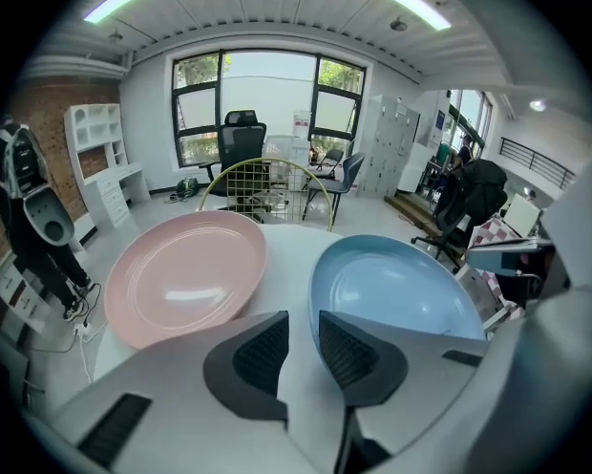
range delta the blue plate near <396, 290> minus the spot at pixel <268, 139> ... -1.60 m
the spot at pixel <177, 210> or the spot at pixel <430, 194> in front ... the spot at pixel <177, 210>
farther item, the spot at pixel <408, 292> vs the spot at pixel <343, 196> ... the spot at pixel <343, 196>
